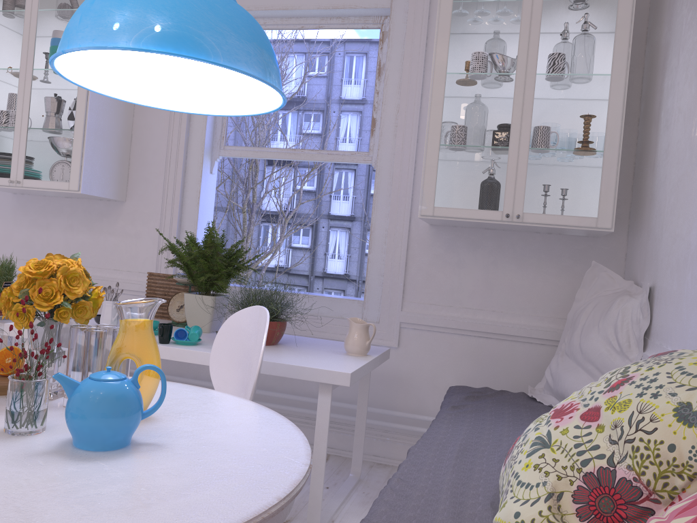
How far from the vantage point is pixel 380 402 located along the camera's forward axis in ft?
10.3

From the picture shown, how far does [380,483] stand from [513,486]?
1.79 meters

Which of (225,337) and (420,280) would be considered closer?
(225,337)

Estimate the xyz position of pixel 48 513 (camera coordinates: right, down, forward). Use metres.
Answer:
(-0.42, 0.35, 0.85)

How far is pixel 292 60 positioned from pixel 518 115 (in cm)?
146

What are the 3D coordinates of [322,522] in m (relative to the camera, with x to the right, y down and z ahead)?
(-0.10, 1.00, 2.30)

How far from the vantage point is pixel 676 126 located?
2.15 metres

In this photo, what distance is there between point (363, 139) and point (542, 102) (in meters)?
1.07

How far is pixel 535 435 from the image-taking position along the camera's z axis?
1.18 metres

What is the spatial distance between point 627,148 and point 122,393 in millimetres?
2583

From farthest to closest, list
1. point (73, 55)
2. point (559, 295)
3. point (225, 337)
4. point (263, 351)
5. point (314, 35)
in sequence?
1. point (314, 35)
2. point (559, 295)
3. point (225, 337)
4. point (263, 351)
5. point (73, 55)

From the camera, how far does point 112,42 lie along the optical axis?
126 cm

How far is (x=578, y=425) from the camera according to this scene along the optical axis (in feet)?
3.65

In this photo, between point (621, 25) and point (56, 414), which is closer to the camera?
point (56, 414)

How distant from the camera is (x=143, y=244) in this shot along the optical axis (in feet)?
11.6

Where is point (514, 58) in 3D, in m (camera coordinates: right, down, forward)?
(0.72, -0.88, 2.62)

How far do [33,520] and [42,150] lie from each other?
2.87 m

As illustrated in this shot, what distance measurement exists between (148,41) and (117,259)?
2.55 meters

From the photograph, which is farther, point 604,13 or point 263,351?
point 604,13

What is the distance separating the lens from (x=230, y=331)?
6.81 ft

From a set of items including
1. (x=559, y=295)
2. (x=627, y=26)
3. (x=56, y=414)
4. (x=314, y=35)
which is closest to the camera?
(x=56, y=414)

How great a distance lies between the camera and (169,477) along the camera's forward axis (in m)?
1.02

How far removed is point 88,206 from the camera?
11.9 feet
